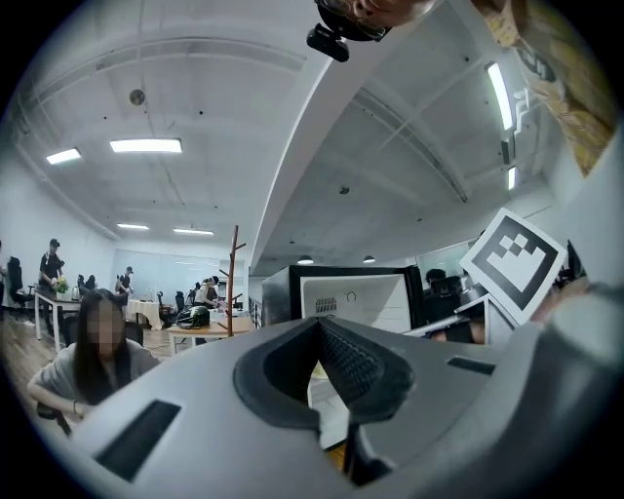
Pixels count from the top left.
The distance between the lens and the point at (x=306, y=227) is 4.3 m.
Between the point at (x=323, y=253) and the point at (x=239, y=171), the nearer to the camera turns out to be the point at (x=239, y=171).
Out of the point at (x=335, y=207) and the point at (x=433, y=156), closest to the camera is the point at (x=433, y=156).
